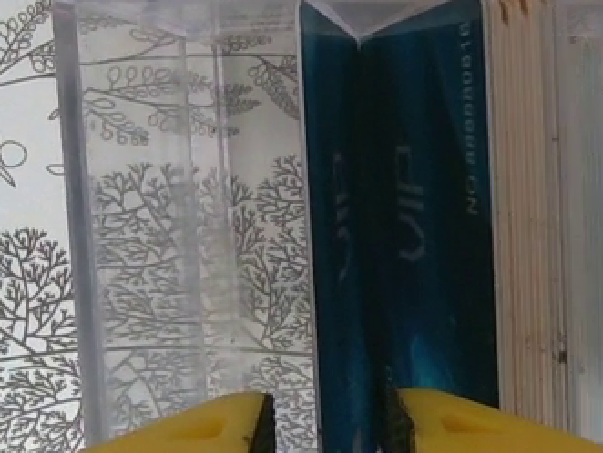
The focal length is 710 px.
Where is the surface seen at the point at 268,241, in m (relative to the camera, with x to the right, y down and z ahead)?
(-0.007, 0.003, 0.164)

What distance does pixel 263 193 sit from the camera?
6.39 inches

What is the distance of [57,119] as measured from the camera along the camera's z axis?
15.4 centimetres

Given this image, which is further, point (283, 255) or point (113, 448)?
point (283, 255)

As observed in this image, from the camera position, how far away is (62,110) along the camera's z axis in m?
0.15

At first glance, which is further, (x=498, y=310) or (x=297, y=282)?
(x=297, y=282)

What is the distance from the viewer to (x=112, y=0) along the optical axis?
15.2 centimetres

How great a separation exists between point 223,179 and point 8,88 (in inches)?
1.96

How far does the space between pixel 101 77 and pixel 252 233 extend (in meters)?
0.05

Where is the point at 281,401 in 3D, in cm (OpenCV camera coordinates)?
(-0.5, 4.0, 17.0)

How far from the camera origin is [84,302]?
6.31 inches

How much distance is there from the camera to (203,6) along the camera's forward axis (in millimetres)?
155

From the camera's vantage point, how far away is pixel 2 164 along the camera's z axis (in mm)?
154

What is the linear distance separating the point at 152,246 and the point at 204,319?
0.067ft

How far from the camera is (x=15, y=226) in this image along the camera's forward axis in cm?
15.6

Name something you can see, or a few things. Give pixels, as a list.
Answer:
- credit cards (540, 206)
- clear plastic box (183, 244)

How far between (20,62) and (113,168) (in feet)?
0.10
